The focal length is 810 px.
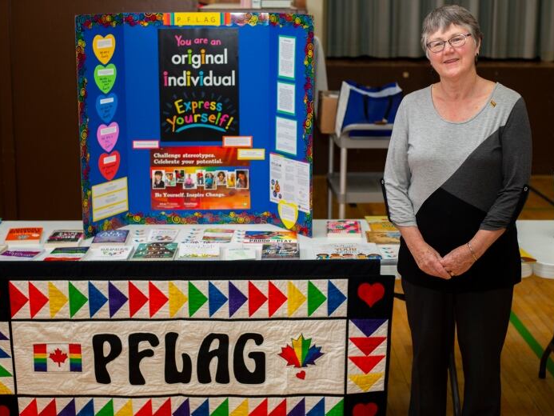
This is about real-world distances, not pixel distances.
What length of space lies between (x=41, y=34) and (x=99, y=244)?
2.25 metres

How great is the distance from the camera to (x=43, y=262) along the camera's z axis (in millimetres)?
2758

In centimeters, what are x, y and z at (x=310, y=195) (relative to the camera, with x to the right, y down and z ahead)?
(12, -5, 300)

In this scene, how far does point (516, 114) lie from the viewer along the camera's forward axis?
2.31 metres

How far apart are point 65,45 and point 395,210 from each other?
9.76ft

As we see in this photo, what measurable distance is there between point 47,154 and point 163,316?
2490 millimetres

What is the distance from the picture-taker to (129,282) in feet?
9.04

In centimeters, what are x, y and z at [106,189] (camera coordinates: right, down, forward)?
(-63, -7, 303)

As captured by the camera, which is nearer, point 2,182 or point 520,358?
point 520,358

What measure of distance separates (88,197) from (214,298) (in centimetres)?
62

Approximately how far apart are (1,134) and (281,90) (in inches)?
101

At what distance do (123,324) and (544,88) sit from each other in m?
5.36

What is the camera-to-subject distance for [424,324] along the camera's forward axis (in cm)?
248

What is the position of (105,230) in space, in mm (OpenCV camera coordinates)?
(-647, 86, 3061)

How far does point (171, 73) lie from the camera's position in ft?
9.85

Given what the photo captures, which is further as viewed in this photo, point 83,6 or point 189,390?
point 83,6

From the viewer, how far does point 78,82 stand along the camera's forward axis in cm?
285

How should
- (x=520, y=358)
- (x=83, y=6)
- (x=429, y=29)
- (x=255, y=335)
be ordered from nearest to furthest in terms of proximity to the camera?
(x=429, y=29) → (x=255, y=335) → (x=520, y=358) → (x=83, y=6)

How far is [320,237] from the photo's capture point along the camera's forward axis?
3067 millimetres

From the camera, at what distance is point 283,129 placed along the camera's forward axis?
2998mm

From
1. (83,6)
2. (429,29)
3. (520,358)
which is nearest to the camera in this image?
(429,29)

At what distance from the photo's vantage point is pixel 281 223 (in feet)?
10.3
